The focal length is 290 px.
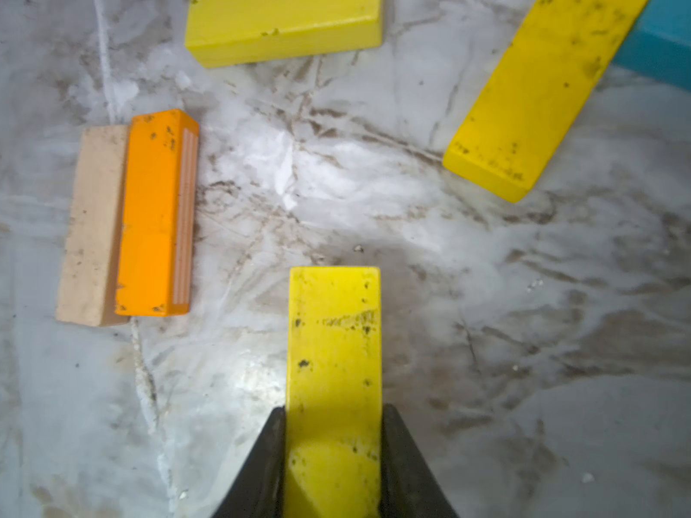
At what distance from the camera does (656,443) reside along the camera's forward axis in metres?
0.094

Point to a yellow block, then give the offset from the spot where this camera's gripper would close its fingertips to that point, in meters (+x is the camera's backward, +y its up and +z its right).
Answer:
(333, 323), offset (0.006, 0.032, -0.001)

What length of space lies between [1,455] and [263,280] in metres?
0.173

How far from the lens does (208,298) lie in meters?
0.132

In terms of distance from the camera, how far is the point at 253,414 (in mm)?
122

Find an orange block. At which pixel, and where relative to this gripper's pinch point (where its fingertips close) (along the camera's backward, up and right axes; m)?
(151,215), offset (-0.031, 0.068, -0.084)

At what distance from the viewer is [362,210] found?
0.120 metres

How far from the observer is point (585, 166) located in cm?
10.5

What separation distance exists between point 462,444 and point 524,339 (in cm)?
4.1

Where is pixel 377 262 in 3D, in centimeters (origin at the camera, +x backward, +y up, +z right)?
(-11.6, -0.1, 1.3)

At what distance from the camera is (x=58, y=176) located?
15.9 centimetres

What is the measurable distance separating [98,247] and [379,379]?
0.139 m

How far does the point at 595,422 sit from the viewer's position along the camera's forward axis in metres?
0.098

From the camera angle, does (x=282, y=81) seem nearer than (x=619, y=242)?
No

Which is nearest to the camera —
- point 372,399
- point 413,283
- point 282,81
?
point 372,399

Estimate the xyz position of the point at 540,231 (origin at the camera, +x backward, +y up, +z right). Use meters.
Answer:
(-0.106, 0.009, 0.069)

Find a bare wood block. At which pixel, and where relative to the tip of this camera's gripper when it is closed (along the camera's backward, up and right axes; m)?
(95, 225), offset (-0.038, 0.065, -0.116)

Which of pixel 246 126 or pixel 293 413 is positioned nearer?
pixel 293 413

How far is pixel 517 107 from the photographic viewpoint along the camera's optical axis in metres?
0.097

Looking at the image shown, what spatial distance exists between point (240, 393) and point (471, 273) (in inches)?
4.13
